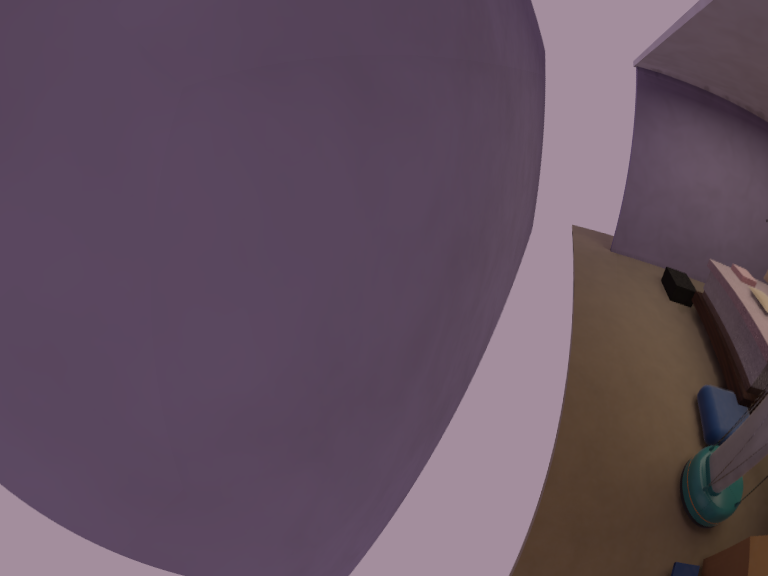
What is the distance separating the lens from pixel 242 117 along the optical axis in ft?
0.622

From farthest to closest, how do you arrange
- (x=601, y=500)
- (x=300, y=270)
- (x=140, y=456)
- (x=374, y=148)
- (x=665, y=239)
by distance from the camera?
1. (x=665, y=239)
2. (x=601, y=500)
3. (x=374, y=148)
4. (x=300, y=270)
5. (x=140, y=456)

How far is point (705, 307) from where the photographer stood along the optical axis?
1.812 metres

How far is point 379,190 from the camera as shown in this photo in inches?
15.13

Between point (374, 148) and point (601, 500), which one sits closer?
point (374, 148)

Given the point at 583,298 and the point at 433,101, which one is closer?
the point at 433,101

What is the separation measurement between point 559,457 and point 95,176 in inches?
77.79

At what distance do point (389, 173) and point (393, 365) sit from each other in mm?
371

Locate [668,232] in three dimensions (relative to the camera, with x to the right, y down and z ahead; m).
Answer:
(4.007, -0.782, 2.766)

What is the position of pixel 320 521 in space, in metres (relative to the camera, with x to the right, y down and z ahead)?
(-0.137, 0.503, 0.492)

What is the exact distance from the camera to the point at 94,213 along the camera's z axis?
0.383 ft

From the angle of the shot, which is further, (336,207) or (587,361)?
(587,361)

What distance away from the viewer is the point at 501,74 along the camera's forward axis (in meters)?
0.815

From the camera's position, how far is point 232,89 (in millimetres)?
172

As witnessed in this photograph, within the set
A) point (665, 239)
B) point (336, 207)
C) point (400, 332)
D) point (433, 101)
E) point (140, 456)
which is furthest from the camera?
point (665, 239)

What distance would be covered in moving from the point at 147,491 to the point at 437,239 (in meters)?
0.632

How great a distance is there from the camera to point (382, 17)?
272mm

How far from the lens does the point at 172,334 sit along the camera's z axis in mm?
188

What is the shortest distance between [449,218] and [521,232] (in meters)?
2.106

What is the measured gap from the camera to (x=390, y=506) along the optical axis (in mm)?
1020

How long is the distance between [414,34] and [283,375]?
1.692 feet

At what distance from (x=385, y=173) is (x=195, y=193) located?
0.865 ft

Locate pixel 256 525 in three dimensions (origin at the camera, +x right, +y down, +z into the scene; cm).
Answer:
(-19.0, 35.4, 31.4)
